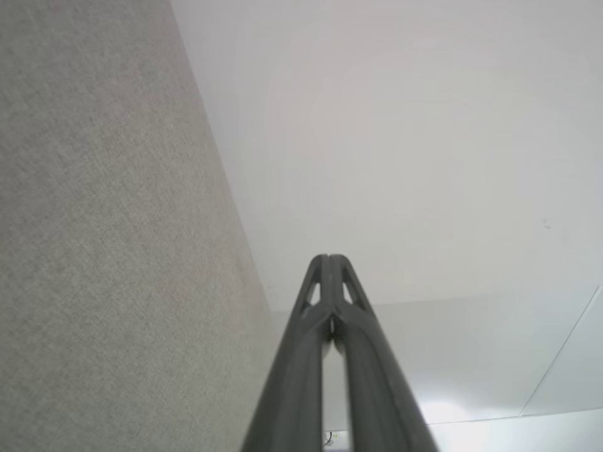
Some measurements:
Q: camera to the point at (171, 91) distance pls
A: It's about 31.0 cm away.
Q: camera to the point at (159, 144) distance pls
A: It's about 28.1 cm away.
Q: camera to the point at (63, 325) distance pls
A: It's about 17.8 cm away.
